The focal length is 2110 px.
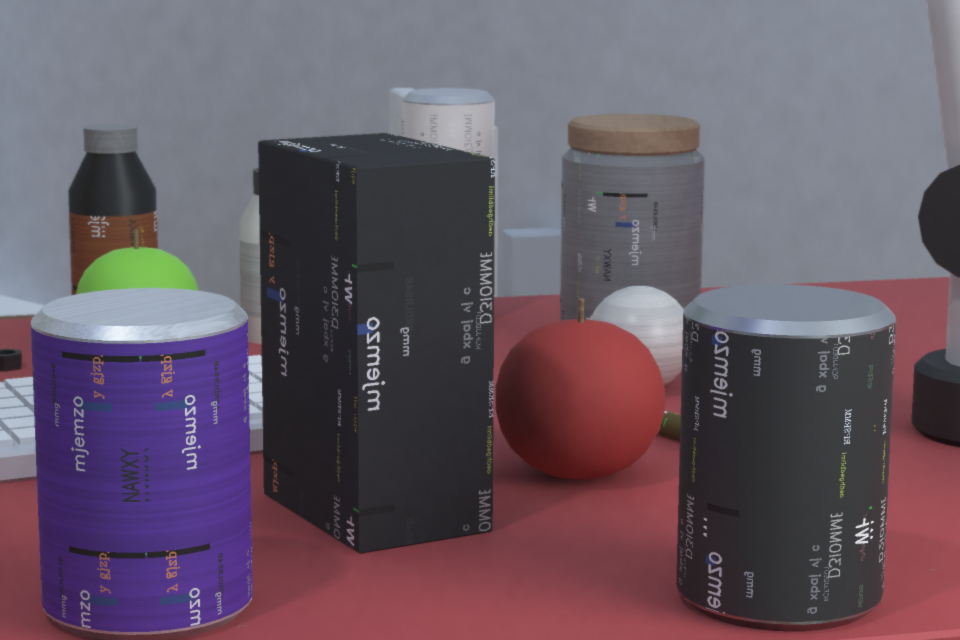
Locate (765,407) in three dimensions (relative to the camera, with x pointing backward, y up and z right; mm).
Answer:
(-713, -30, 97)

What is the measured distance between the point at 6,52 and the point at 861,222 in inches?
100.95

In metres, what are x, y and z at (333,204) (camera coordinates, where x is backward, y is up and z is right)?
(-0.802, 0.044, -0.056)

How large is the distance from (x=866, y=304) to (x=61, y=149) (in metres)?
4.68

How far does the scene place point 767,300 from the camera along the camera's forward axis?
2.441ft

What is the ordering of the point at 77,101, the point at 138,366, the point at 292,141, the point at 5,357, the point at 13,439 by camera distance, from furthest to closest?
the point at 77,101 > the point at 5,357 > the point at 13,439 > the point at 292,141 > the point at 138,366

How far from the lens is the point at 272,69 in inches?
183.78

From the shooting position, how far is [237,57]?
4.74m

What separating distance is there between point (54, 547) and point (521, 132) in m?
3.50

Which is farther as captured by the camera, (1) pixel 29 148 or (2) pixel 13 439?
(1) pixel 29 148

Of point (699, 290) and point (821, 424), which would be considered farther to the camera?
point (699, 290)

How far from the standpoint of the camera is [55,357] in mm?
703

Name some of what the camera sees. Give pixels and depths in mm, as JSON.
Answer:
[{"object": "can", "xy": [784, 455], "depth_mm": 715}, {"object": "jar", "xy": [630, 208], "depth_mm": 1114}]

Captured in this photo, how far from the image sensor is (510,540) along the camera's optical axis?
83.1cm

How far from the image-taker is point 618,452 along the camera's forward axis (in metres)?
0.89

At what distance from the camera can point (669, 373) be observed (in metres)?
1.05

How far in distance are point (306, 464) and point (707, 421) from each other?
192mm

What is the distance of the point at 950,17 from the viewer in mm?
950
